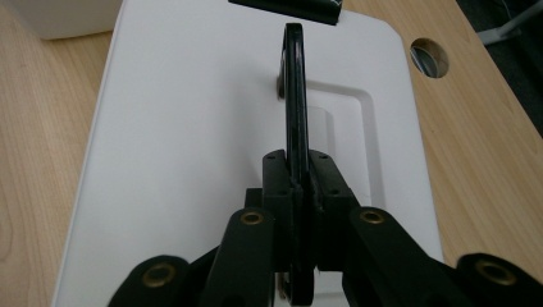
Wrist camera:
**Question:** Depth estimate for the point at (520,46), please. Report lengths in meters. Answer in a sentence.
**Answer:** In this image, the depth of the point at (520,46) is roughly 1.334 m.

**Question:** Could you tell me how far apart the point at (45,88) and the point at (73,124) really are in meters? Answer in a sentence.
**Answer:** The distance of the point at (45,88) from the point at (73,124) is about 0.034 m.

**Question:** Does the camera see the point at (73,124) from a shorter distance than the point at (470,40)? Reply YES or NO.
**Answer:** YES.

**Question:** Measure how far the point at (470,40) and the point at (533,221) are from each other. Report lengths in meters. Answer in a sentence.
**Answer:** distance from the point at (470,40) to the point at (533,221) is roughly 0.211 m

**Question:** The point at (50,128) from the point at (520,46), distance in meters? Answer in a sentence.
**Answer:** The point at (50,128) and the point at (520,46) sit about 1.841 m from each other.

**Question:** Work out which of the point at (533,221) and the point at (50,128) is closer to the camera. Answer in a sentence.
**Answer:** Between the point at (533,221) and the point at (50,128), the lens is nearest to the point at (50,128).

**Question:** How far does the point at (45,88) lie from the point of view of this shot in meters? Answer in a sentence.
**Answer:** The point at (45,88) sits 0.199 m from the camera.

